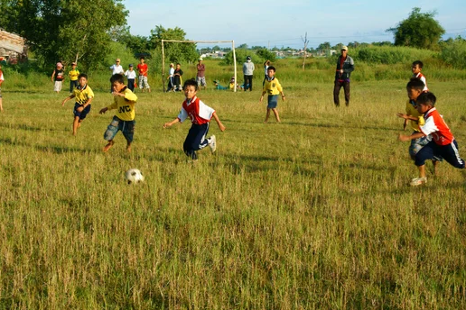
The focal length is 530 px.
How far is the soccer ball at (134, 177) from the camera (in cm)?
759.4
